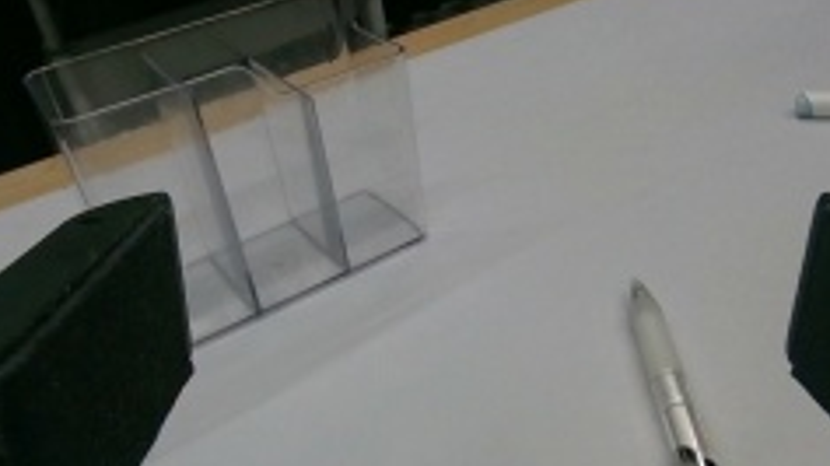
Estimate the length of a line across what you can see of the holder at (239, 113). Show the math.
Physical span ≈ 11.5 cm
Edge pixels: (193, 24), (314, 284)
Span in pixels = √((314 − 193)² + (284 − 24)²) = 287 px
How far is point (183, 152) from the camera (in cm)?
26.4
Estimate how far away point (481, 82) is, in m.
0.479
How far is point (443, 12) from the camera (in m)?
2.669
